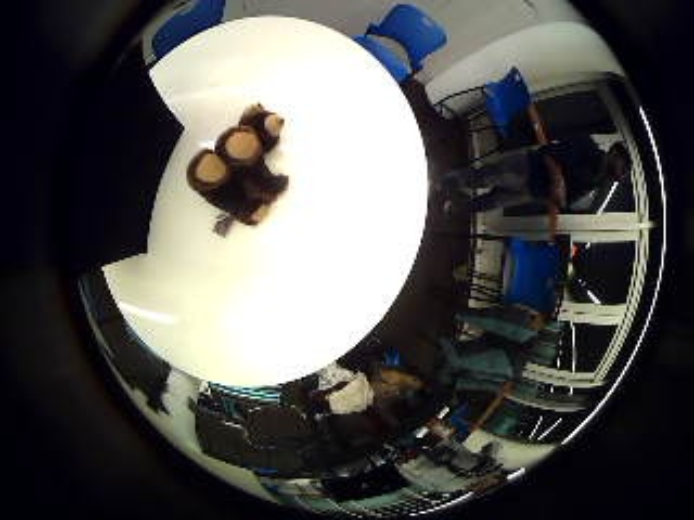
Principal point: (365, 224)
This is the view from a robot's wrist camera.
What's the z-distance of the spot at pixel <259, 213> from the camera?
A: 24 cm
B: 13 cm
A
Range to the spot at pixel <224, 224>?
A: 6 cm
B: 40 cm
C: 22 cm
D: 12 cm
C
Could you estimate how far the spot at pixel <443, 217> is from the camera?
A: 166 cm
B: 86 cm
A
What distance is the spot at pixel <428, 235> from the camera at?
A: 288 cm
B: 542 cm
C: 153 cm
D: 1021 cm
C
